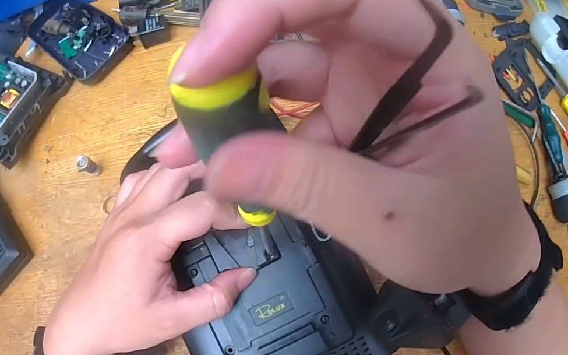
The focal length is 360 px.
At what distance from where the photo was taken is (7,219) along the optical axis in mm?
302

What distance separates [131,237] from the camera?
0.182 m

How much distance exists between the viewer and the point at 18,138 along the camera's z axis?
12.36 inches

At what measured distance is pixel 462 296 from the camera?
0.497 ft

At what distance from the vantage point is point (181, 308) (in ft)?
0.604

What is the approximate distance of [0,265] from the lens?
10.76 inches

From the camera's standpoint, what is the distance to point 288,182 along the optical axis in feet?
0.288

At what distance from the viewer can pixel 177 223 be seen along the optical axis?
7.46 inches

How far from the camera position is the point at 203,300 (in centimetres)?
18.9
